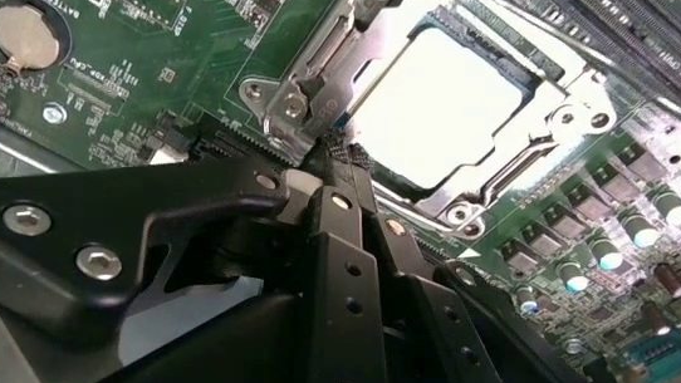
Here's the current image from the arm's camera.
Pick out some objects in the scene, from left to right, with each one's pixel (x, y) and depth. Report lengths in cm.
cylindrical capacitor: [525, 296], 19.5 cm
cylindrical capacitor: [573, 278], 18.4 cm
cylindrical capacitor: [574, 345], 21.6 cm
cylindrical capacitor: [607, 255], 17.7 cm
cylindrical capacitor: [641, 232], 16.9 cm
cylindrical capacitor: [651, 313], 19.6 cm

